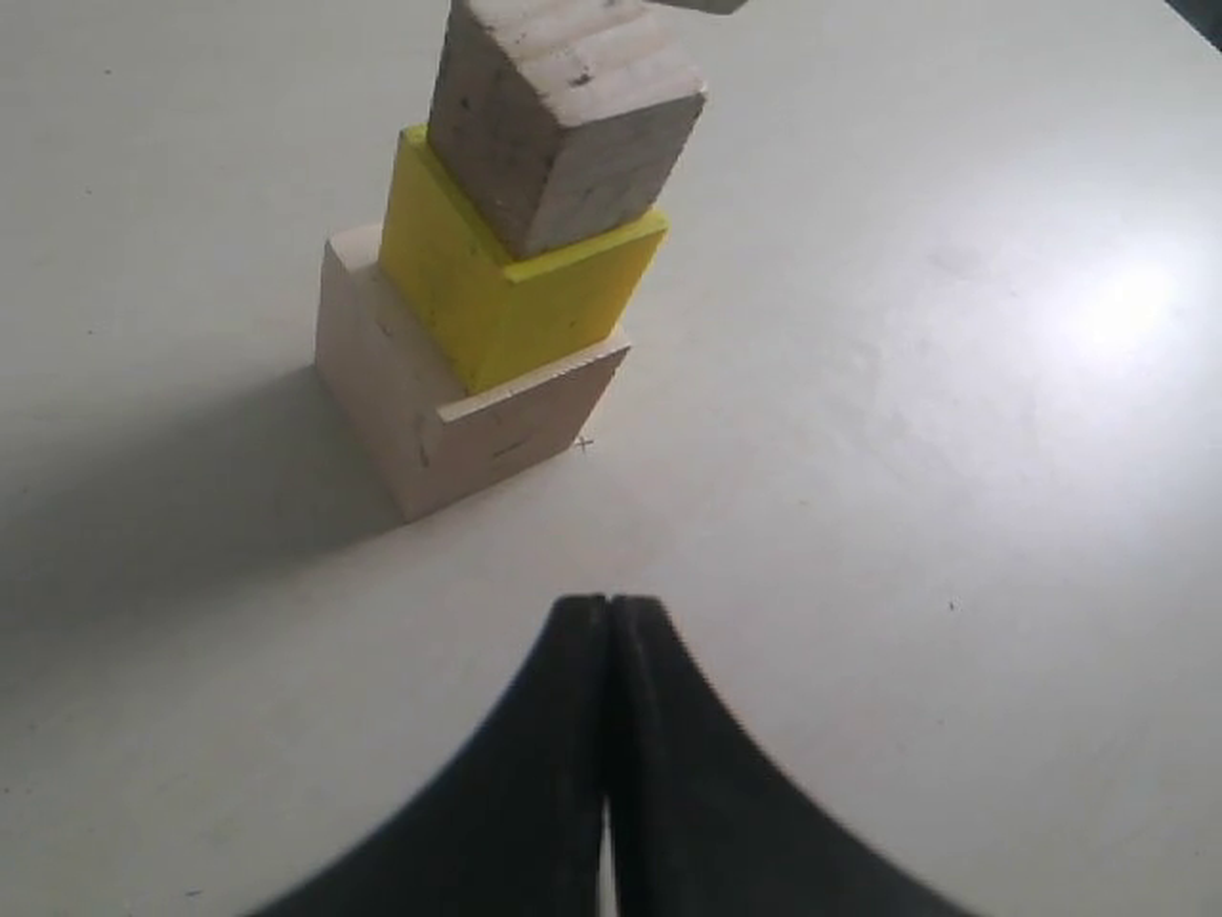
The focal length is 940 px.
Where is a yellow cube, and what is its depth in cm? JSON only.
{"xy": [503, 316], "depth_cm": 26.8}
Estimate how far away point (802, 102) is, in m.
0.577
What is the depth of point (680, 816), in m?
0.071
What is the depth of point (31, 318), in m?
0.361
